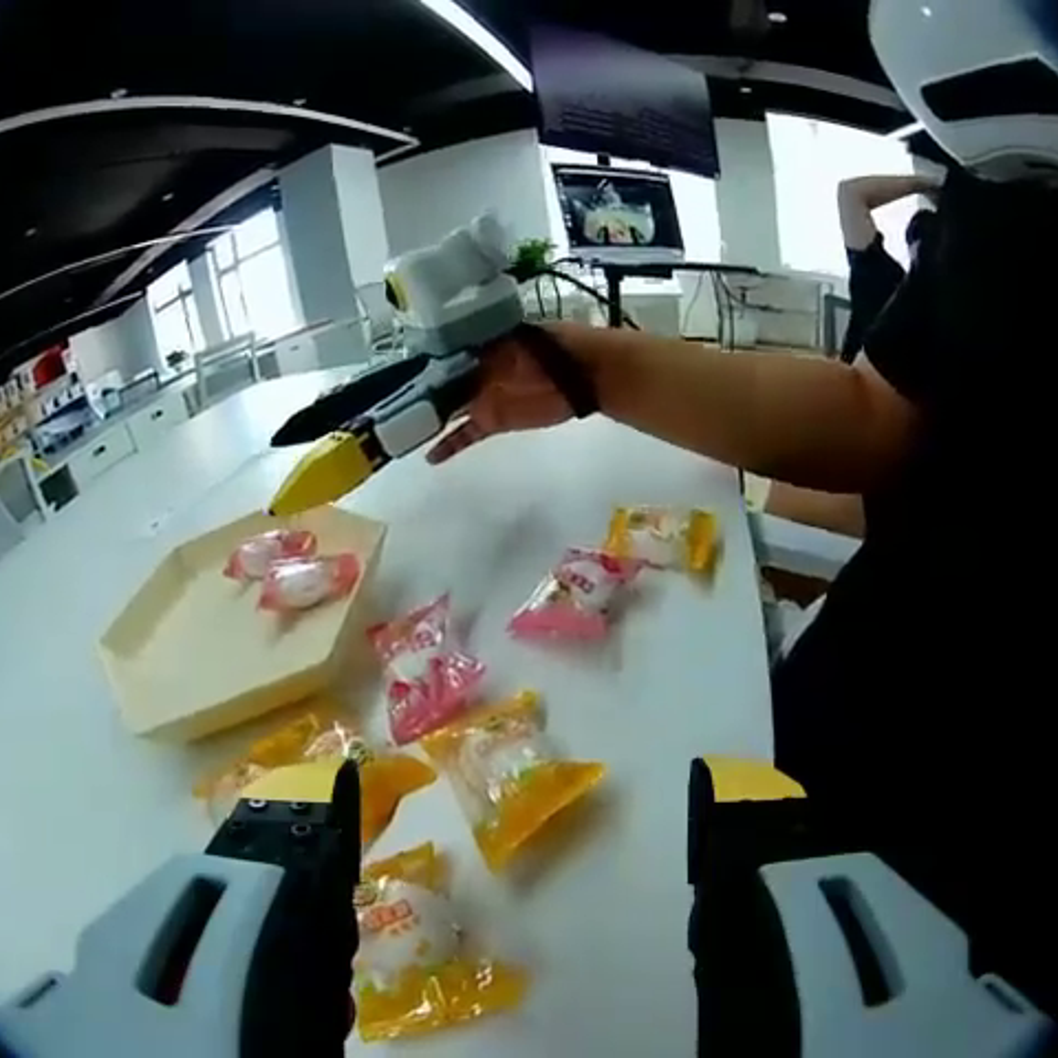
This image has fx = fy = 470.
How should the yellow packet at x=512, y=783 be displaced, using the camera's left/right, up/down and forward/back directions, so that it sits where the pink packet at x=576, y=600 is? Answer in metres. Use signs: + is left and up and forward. -0.028, 0.053, 0.075
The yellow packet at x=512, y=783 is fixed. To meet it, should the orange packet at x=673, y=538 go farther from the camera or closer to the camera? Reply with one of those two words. closer
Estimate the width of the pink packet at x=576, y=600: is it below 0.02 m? No
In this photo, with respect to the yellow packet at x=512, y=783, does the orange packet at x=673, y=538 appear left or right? right
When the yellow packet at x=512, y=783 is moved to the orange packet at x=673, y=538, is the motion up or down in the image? up
